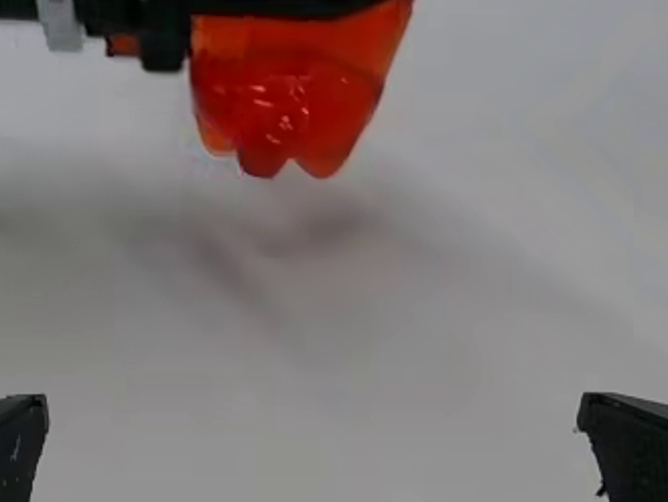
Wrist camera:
### In this image, is the spot at pixel <151, 25> over 10 centimetres away from the camera?
yes

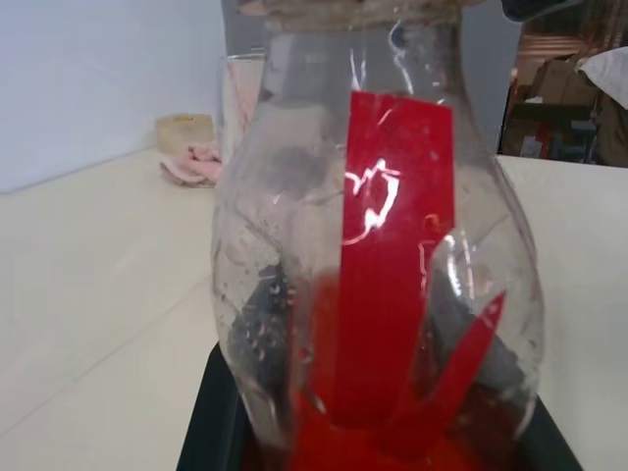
### In this image, is the spot at pixel <90, 313> over 70 centimetres away from the camera?
no

